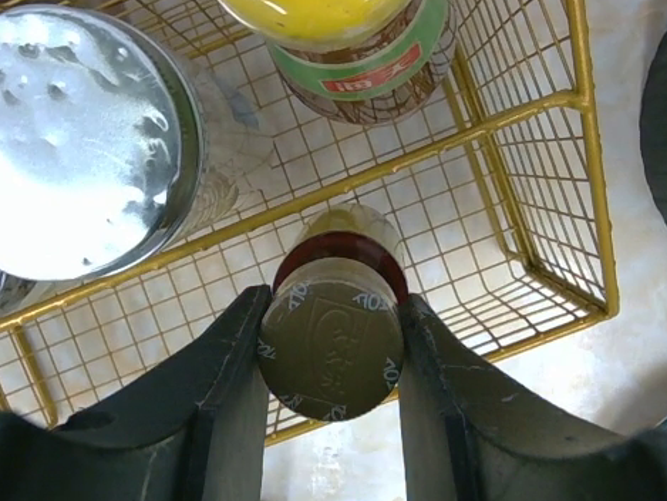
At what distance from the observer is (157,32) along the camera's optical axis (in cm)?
29.1

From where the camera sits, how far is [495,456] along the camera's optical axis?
0.195 ft

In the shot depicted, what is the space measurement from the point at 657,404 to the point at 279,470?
0.201 metres

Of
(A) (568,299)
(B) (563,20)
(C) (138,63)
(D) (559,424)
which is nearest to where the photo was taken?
(D) (559,424)

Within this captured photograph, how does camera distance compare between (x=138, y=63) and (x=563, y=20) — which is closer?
(x=138, y=63)

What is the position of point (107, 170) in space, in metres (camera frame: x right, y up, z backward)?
(-0.046, 0.016, -0.123)

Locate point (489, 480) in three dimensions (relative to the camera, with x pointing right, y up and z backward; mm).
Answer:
(15, -22, -61)

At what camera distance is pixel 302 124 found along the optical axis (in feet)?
0.983

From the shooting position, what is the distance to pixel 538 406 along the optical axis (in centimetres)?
8.3

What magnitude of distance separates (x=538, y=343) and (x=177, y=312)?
7.48 inches

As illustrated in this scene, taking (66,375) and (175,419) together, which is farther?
(66,375)

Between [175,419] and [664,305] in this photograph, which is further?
[664,305]

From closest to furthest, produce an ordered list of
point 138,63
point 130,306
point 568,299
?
point 138,63 → point 568,299 → point 130,306

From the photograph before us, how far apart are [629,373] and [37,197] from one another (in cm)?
29.7

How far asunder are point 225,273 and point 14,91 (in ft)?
0.653

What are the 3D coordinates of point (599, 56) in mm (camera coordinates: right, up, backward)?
(129, 94, -294)

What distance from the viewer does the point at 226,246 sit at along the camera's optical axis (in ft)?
1.022

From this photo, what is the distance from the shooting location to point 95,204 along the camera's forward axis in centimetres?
12.4

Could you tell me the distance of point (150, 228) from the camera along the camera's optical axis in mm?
126

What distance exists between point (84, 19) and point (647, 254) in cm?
28.5

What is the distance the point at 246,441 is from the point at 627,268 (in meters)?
0.263

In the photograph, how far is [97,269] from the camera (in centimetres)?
12.8

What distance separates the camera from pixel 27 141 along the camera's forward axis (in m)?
0.122
